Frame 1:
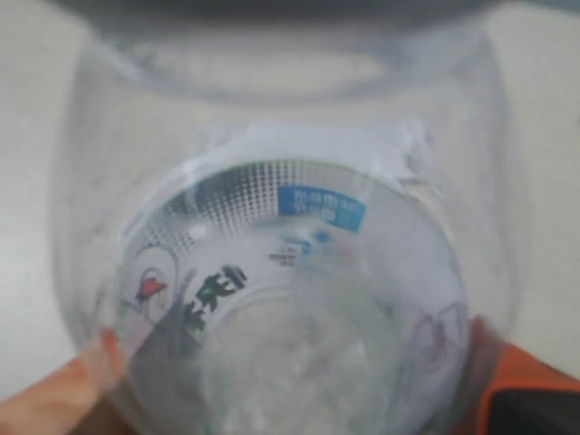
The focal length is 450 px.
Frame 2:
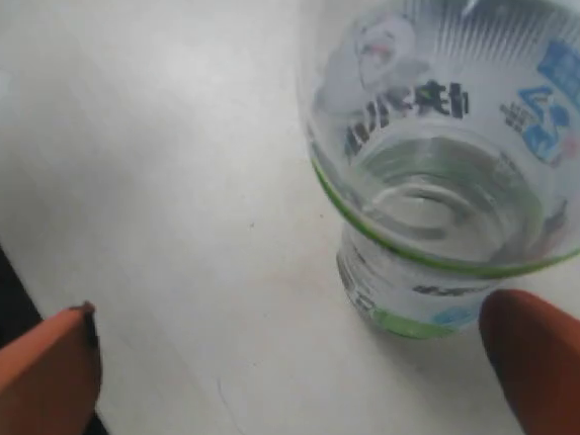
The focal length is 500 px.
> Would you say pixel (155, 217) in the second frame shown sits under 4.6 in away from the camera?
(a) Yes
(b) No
(b) No
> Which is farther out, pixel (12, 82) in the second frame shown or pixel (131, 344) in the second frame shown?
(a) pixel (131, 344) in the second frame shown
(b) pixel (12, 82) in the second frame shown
(b) pixel (12, 82) in the second frame shown
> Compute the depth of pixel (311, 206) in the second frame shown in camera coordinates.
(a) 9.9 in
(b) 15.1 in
(a) 9.9 in
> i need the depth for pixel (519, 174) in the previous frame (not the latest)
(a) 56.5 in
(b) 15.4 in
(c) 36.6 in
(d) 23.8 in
(b) 15.4 in
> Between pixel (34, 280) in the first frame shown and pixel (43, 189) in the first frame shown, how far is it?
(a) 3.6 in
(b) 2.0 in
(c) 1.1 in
(a) 3.6 in
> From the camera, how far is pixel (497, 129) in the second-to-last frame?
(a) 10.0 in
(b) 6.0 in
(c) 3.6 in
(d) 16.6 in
(d) 16.6 in
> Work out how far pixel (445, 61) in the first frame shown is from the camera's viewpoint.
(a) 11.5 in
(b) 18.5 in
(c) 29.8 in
(b) 18.5 in
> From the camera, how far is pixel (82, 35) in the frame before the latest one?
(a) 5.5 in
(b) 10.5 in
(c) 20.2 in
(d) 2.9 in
(c) 20.2 in
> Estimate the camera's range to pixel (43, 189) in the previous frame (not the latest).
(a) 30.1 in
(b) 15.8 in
(b) 15.8 in
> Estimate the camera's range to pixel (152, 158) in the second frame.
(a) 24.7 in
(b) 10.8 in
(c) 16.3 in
(b) 10.8 in
